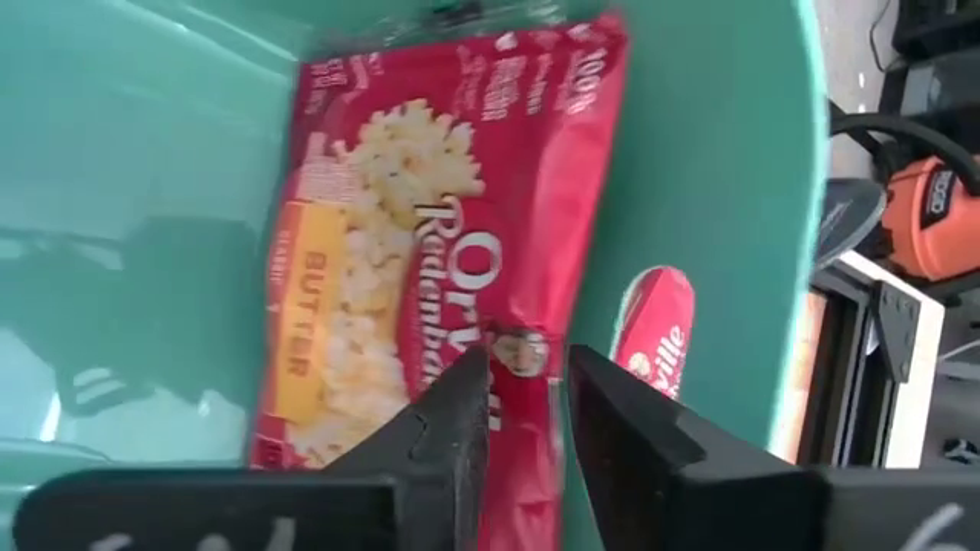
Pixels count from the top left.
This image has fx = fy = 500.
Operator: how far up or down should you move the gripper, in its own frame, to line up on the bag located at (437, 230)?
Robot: up 2.3 cm
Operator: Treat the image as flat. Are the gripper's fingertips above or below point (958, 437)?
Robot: above
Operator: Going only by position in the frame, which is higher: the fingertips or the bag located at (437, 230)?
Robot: the bag located at (437, 230)
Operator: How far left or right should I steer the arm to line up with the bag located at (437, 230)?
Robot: left 2.3 cm
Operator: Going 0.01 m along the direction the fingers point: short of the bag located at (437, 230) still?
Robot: yes
